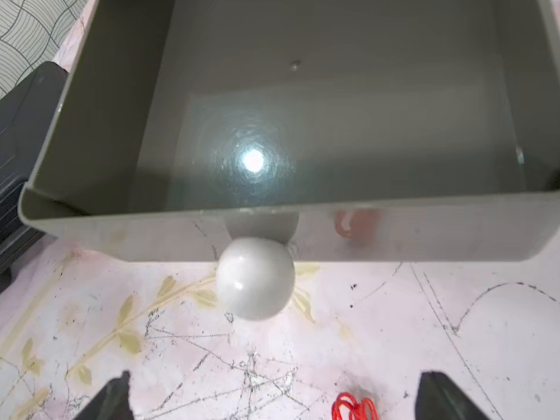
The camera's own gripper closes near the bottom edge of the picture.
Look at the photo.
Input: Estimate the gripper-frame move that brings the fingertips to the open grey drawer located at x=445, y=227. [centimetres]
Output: 5.0 centimeters right, then 2.3 centimeters up, then 3.4 centimeters forward
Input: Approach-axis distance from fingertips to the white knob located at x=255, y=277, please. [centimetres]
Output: 4.2 centimeters
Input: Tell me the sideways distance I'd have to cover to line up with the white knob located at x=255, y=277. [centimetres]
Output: 0.7 centimeters left
